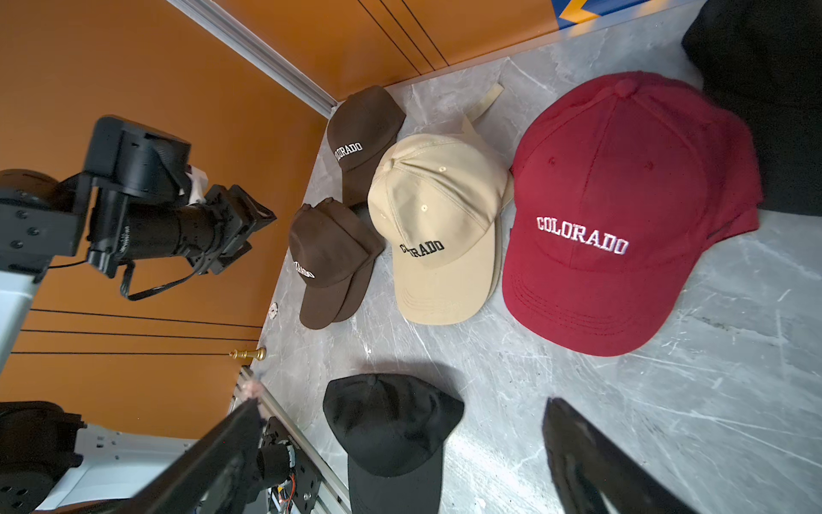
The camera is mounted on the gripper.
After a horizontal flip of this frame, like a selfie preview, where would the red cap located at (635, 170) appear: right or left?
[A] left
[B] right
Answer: A
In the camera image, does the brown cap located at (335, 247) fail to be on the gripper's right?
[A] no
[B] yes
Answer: B
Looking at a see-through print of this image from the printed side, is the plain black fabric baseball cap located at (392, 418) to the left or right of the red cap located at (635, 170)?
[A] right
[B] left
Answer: B
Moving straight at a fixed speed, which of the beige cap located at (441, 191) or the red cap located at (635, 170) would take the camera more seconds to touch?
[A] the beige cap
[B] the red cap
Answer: A
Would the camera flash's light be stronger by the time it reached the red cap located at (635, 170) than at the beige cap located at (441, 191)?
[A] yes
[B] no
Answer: A
